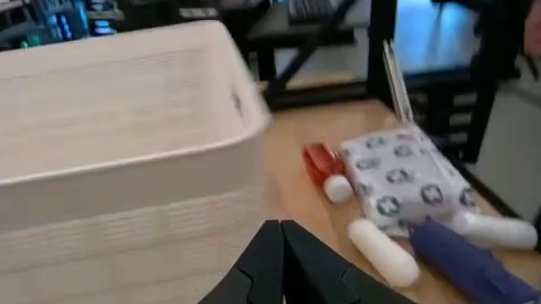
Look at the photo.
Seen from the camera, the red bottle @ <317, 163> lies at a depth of 48.5 cm.
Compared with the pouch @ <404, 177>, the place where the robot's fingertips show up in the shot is lower.
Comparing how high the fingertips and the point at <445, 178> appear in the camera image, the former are lower.
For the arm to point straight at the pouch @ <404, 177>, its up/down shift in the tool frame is 9.1 cm down.
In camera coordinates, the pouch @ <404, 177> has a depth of 40.4 cm.
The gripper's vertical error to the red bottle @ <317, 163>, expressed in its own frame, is 10.2 cm down.
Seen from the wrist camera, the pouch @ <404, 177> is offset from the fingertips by 17.1 cm to the right.
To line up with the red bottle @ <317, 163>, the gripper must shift right.
